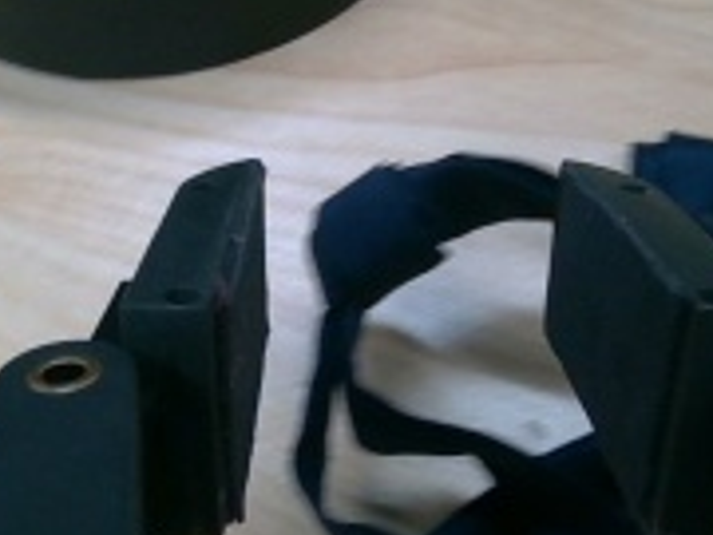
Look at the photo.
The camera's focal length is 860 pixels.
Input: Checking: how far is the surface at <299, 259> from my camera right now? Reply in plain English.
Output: Depth: 6.8 in.
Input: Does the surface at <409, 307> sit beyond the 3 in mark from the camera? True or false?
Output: true
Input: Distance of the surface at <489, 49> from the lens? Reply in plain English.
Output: Around 7.7 in.
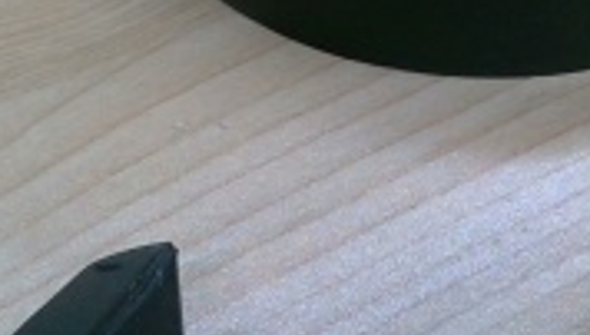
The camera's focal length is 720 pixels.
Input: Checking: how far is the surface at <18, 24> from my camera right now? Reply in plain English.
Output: Depth: 6.0 in.
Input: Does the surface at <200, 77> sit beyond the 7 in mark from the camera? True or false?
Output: false
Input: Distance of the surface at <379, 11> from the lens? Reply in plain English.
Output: Around 5.1 in.
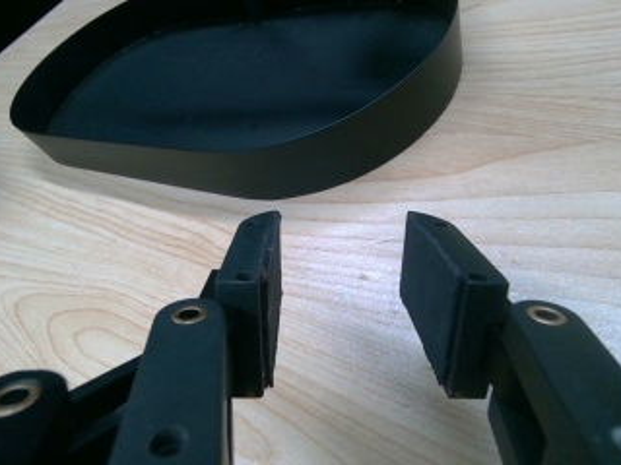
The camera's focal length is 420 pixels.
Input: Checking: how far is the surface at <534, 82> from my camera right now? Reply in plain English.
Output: Depth: 6.7 in.
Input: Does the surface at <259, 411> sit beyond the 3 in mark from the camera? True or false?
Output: true
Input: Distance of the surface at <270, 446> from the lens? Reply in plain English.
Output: Around 4.9 in.
